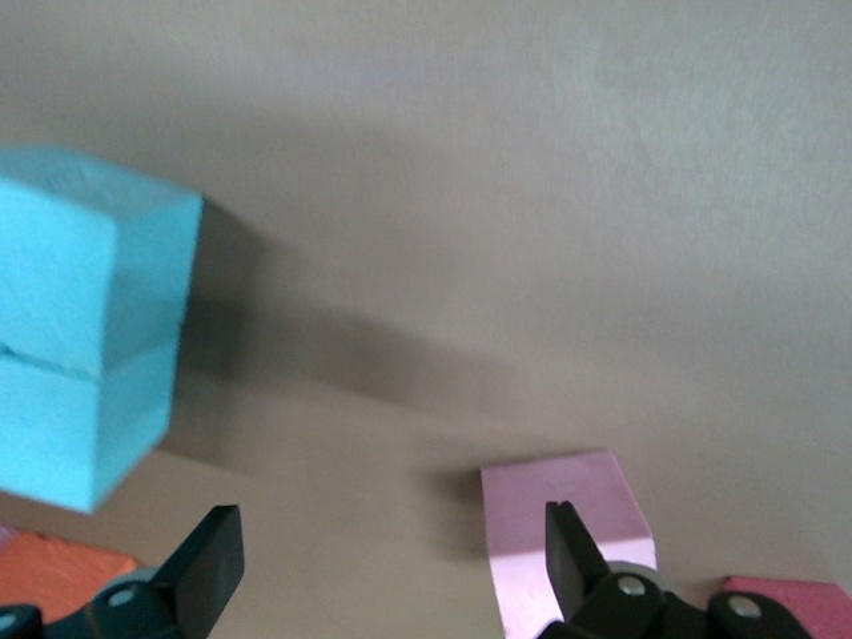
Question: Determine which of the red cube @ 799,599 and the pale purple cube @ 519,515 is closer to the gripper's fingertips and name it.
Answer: The pale purple cube

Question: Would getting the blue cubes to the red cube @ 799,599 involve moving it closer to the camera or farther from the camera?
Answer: Farther

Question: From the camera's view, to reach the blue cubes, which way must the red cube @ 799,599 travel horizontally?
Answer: Left

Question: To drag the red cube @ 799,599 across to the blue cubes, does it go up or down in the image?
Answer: Up

